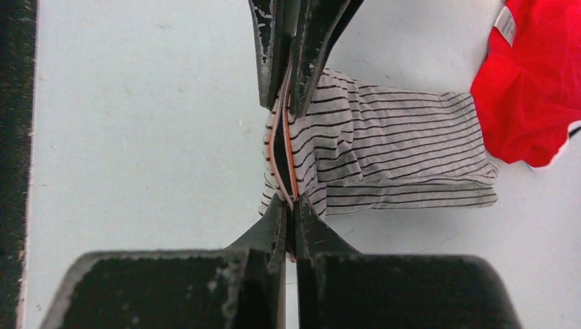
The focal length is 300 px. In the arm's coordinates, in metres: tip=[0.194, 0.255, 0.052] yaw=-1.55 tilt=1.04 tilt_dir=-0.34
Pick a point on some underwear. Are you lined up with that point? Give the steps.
Underwear: at (405, 151)
Spot straight below the gripper: (260, 196)
Gap right in the image ≈ 0.113 m
Gap up in the image ≈ 0.032 m
Image right, in the arm's axes = (cos(yaw), sin(yaw)) = (cos(-1.55), sin(-1.55)) = (0.021, -1.000)
Image up, in the arm's axes = (-sin(yaw), cos(yaw)) = (1.000, 0.021)
Move = gap right × image right + gap up × image up = 0.113 × (0.021, -1.000) + 0.032 × (1.000, 0.021) = (0.034, -0.112) m
Goal = tip + move = (0.194, 0.255) + (0.034, -0.112) = (0.228, 0.143) m
Length of the move = √(0.034² + (-0.112)²) = 0.117 m
Lined up (within 0.02 m)? 0.117 ≥ 0.02, so no
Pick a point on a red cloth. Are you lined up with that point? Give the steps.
Red cloth: at (527, 90)
Spot straight below the gripper: (260, 196)
Gap right in the image ≈ 0.282 m
Gap up in the image ≈ 0.103 m
Image right, in the arm's axes = (cos(yaw), sin(yaw)) = (cos(-1.55), sin(-1.55)) = (0.021, -1.000)
Image up, in the arm's axes = (-sin(yaw), cos(yaw)) = (1.000, 0.021)
Move = gap right × image right + gap up × image up = 0.282 × (0.021, -1.000) + 0.103 × (1.000, 0.021) = (0.109, -0.280) m
Goal = tip + move = (0.194, 0.255) + (0.109, -0.280) = (0.303, -0.025) m
Length of the move = √(0.109² + (-0.280)²) = 0.300 m
Lined up (within 0.02 m)? 0.300 ≥ 0.02, so no
